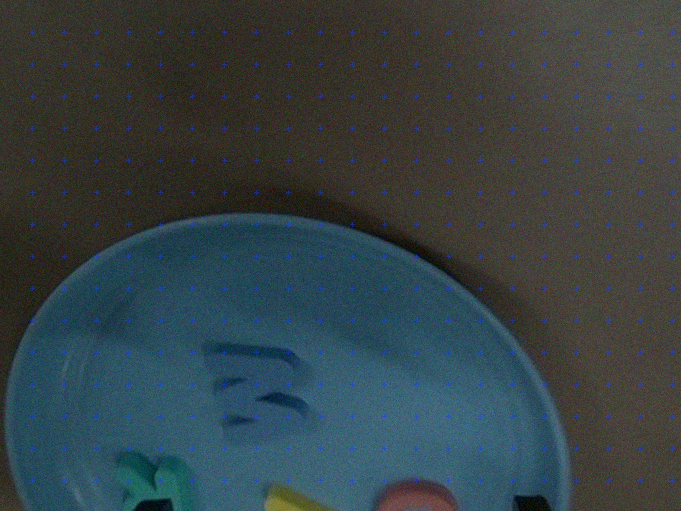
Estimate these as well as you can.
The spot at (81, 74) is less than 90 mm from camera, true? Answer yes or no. No
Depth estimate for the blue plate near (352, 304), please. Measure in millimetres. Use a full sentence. From where the picture was taken, the blue plate near (352, 304) is about 221 mm away.
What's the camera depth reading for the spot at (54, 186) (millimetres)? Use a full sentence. The camera's distance to the spot at (54, 186) comes out to 230 mm.
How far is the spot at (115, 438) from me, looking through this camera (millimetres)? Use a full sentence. The camera is separated from the spot at (115, 438) by 255 mm.
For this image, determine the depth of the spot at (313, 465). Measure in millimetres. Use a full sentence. The estimated depth of the spot at (313, 465) from the camera is 247 mm.
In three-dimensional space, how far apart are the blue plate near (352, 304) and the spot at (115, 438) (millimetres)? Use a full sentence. The Euclidean distance from the blue plate near (352, 304) to the spot at (115, 438) measures 109 mm.
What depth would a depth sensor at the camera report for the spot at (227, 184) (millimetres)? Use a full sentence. The spot at (227, 184) has a depth from the camera of 220 mm.
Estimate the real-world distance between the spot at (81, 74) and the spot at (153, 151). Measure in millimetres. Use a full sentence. The distance separating the spot at (81, 74) and the spot at (153, 151) is roughly 32 mm.
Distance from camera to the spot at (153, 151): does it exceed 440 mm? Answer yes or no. No
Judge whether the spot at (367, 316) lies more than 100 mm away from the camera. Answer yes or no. Yes
